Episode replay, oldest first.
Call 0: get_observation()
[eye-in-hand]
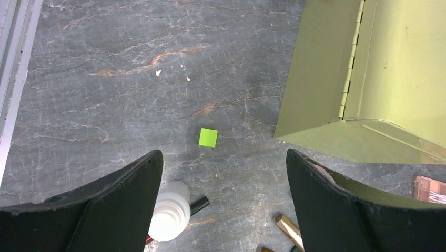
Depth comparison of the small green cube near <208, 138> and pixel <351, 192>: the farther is the small green cube near <208, 138>.
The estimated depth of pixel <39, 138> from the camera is 31.7 cm.
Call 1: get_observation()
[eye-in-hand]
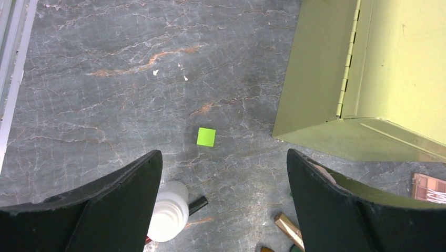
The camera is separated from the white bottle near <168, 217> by 18.9 cm.
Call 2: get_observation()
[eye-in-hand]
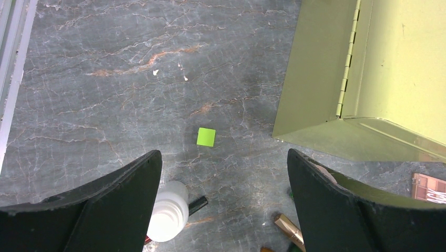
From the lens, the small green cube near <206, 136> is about 32.8 cm away.
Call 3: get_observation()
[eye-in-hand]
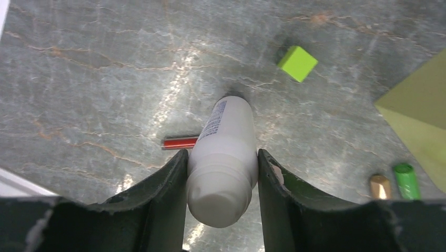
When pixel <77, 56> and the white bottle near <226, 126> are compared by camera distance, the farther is pixel <77, 56>.
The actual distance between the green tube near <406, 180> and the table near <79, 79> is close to 38.4 cm.
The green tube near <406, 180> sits 26.1 cm from the camera.
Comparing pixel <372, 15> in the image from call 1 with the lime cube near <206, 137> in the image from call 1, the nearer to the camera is pixel <372, 15> in the image from call 1.
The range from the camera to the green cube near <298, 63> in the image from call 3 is 21.3 cm.
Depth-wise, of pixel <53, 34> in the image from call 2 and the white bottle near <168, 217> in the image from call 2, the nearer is the white bottle near <168, 217> in the image from call 2.
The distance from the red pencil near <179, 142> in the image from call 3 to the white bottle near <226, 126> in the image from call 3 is 12.2 cm.
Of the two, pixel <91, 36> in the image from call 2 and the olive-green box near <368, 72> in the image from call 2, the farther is pixel <91, 36> in the image from call 2.
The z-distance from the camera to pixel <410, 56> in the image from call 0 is 18.9 cm.
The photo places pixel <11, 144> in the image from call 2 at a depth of 30.9 cm.
